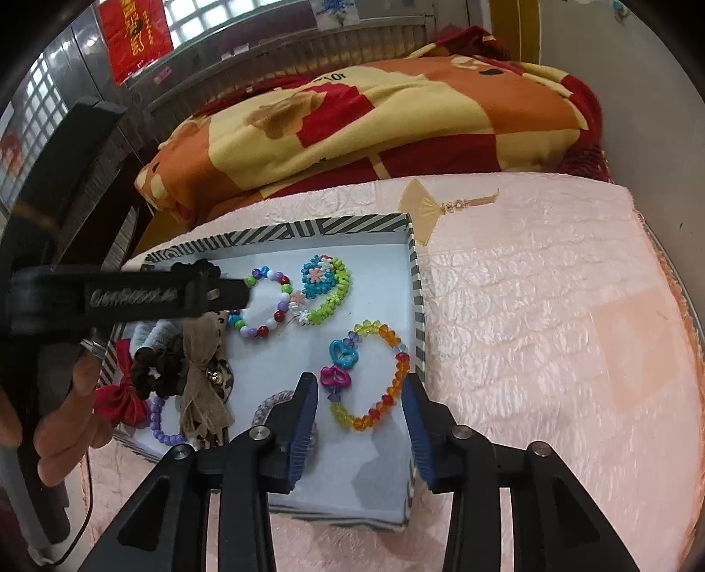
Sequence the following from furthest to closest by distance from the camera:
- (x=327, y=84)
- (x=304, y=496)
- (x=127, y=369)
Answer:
(x=327, y=84) > (x=127, y=369) > (x=304, y=496)

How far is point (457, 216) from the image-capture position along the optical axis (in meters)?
0.244

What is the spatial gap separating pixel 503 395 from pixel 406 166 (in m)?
0.245

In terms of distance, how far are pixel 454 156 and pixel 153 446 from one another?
16.91 inches

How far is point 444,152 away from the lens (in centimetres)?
24.2

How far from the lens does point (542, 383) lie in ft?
0.535

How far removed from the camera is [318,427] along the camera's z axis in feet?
0.583

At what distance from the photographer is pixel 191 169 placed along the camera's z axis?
232mm

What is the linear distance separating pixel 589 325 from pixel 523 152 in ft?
0.669

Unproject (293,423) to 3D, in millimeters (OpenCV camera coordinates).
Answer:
(-21, 38, 85)

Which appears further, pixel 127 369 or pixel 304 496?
pixel 127 369

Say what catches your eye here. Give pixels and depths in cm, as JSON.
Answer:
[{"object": "pink textured bed cover", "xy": [551, 307], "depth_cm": 18.8}, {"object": "folded orange-red-yellow blanket", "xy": [375, 118], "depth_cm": 21.9}]

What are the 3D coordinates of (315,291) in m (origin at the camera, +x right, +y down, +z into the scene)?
(-0.034, -0.017, 0.229)

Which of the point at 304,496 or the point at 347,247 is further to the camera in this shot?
the point at 347,247

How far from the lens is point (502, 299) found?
0.201 metres

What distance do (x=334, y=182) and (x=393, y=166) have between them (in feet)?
0.222

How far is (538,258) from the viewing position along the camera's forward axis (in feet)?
0.692

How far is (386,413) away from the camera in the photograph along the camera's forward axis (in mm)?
174
